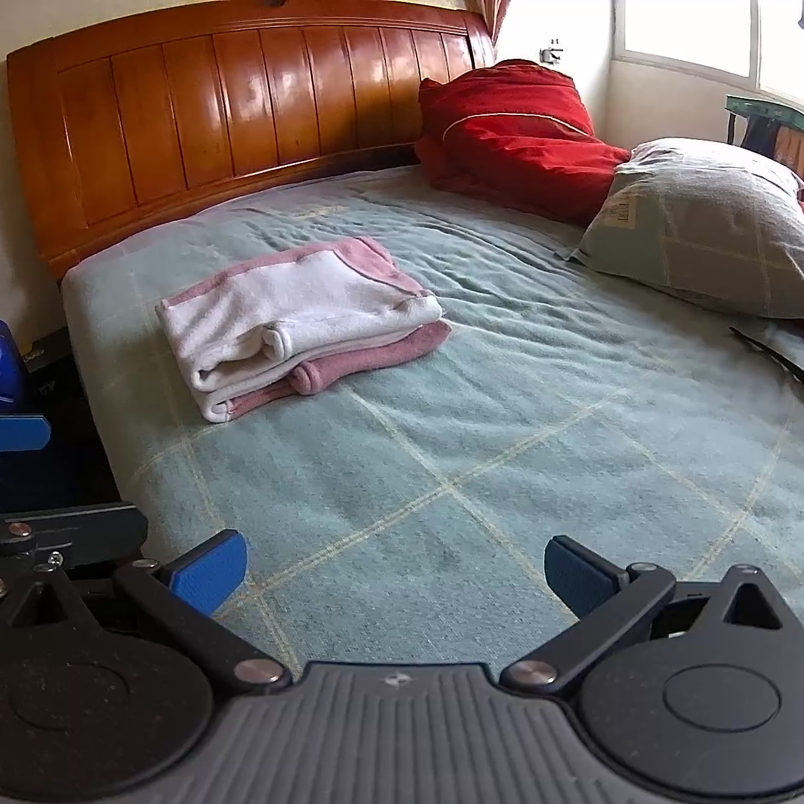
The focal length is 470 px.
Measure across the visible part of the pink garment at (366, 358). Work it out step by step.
Physical span ≈ 21.3 cm
Endpoints: (229, 404), (451, 330)
Span in pixels = √((451 − 229)² + (404 − 330)²) = 234 px
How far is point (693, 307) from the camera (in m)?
0.530
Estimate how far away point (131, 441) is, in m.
0.359
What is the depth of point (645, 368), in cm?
42.0
